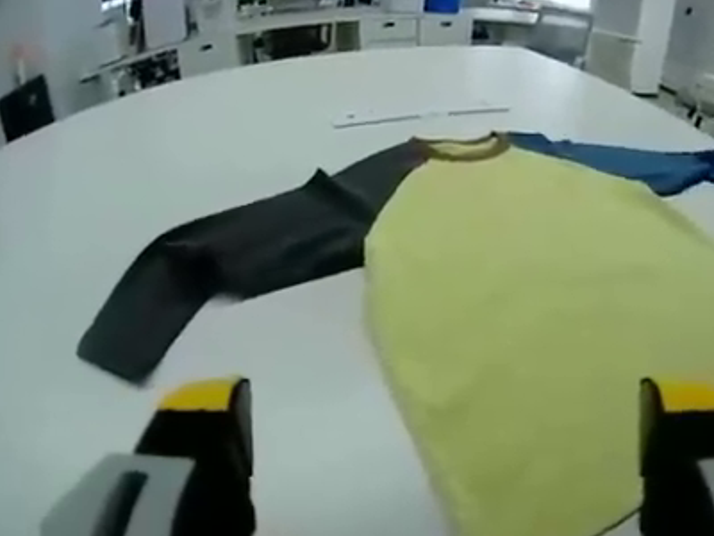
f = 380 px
Question: Which has the lower depth value, the point at (213, 393) or the point at (347, 422)? Tell me briefly.
Answer: the point at (213, 393)

Question: Quick one: depth of the point at (613, 324) in centimeters? Tell me briefly.
Answer: Close to 22.6 centimeters.

Question: How far away does the point at (556, 470) sit from the point where this was shot in centimeters? Answer in a sentence.
Answer: It's about 16.4 centimeters away.

